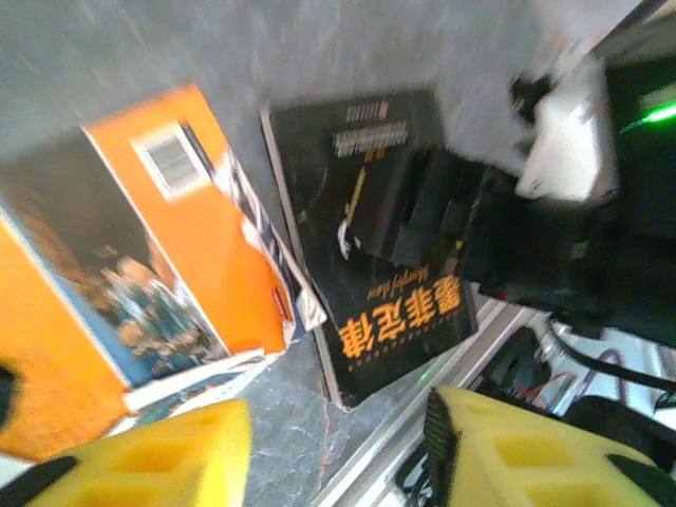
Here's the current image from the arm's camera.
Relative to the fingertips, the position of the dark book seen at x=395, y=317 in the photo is higher.
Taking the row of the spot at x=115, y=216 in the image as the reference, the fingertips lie below it.
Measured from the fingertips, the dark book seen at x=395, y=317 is 0.22 m away.
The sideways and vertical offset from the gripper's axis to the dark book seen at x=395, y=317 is 0.04 m right and 0.11 m down.
